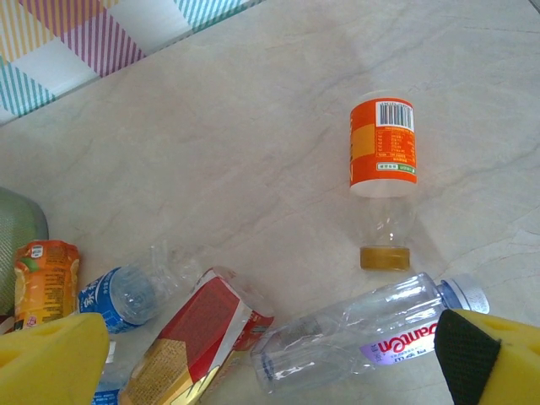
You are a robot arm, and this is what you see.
The straight-line distance between the gripper tips and the barcode is 9.8 inches.
